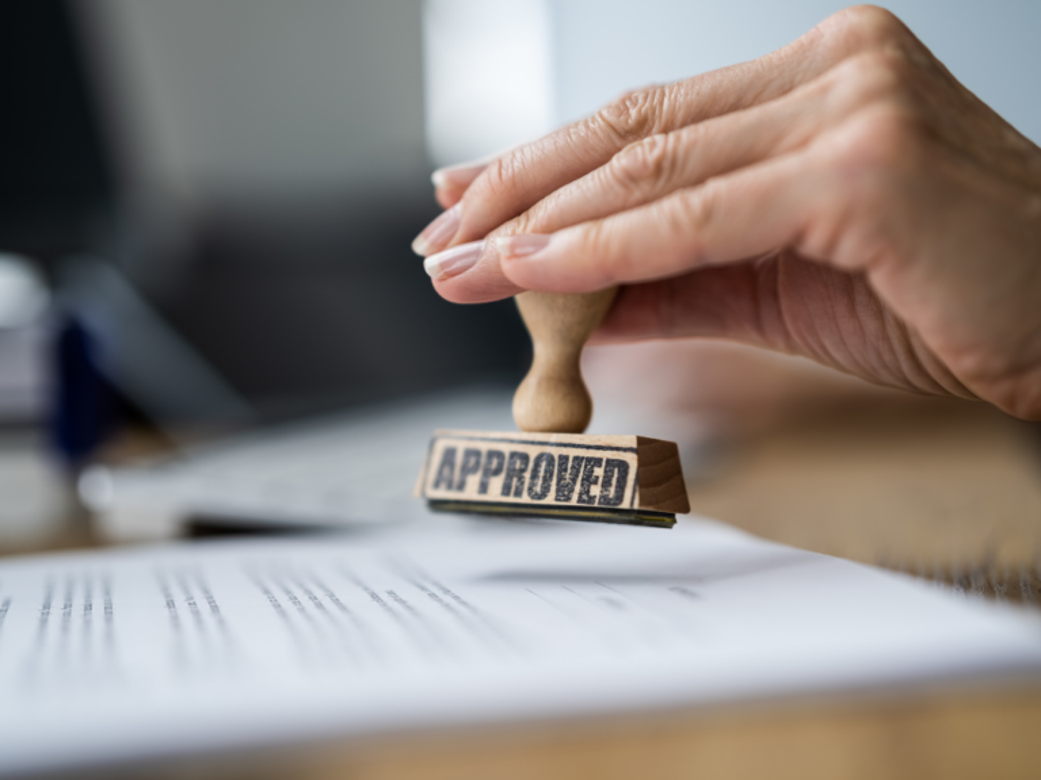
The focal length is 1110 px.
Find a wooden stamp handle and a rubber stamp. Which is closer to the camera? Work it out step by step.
Wooden stamp handle: at (557, 359), depth ≈ 24.0 cm
Rubber stamp: at (555, 440), depth ≈ 21.6 cm
Compare the depths: 21.6 < 24.0
Closer: rubber stamp
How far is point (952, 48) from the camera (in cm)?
26.1
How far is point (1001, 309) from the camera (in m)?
0.207
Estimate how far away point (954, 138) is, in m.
0.201
